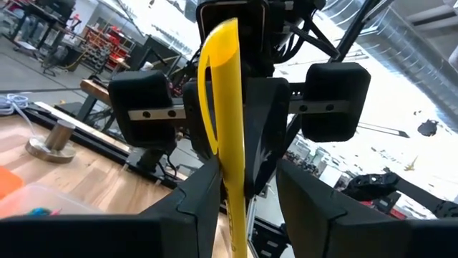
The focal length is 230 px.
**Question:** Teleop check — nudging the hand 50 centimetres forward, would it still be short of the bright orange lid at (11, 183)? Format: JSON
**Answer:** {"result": false}

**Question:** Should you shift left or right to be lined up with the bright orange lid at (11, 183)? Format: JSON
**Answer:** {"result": "left"}

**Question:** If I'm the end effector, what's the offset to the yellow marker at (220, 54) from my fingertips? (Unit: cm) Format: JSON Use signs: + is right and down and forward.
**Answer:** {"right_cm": -1.4, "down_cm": -5.3, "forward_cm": -0.8}

